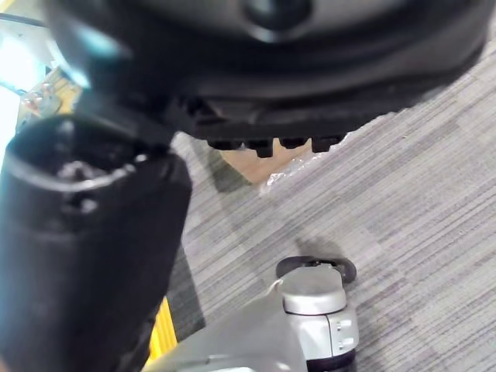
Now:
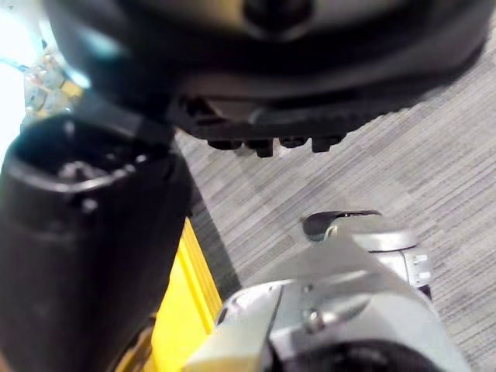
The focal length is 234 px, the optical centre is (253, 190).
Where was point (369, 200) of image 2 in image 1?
[341, 247]
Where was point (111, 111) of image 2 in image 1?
on the gripper
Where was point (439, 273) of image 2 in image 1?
[406, 329]
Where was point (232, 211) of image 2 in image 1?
[208, 249]
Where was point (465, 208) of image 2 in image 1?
[432, 262]
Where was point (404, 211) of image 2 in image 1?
[374, 261]
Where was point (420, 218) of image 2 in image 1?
[389, 269]
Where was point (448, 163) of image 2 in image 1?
[415, 216]
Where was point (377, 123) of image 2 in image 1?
[350, 172]
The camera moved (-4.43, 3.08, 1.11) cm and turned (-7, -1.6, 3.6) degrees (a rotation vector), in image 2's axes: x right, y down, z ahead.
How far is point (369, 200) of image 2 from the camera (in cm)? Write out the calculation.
Match in image 1: (341, 247)
Lens distortion: small
Corrected for the turn = (341, 247) rotated by (7, 1.6, -3.6) degrees = (349, 212)
Disparity in x = 349 − 369 = -20 px
Pixels from centre = 349 − 253 = 96 px
Depth = (focal length × move right − pixels from centre × move ahead) / disparity = (234 × (-4.43) − 96 × 1.11) / (-20) = (-1036.62 − 106.56) / (-20) = -1143.18 / (-20) = 57.2 cm
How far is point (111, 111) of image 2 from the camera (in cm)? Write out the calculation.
Match in image 1: it moves with the camera, so can't triangulate
Estimated depth ≈ 5.2 cm
